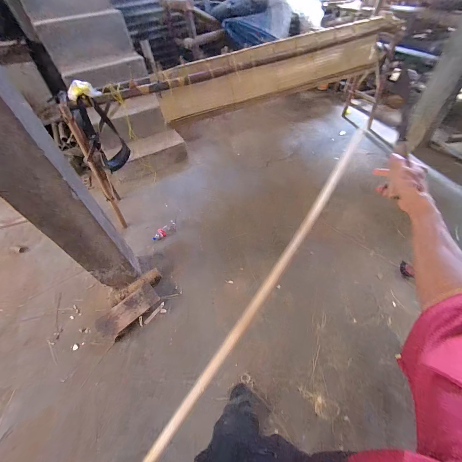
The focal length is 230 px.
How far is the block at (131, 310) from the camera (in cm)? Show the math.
Edges: (95, 340), (153, 288)
Real span ≈ 45.5 cm
Span in the image = √((153 − 95)² + (340 − 288)²) = 78 px
Distance = focal length × real span ÷ span in the image = 230 × 45.5 ÷ 78 = 134.2 cm
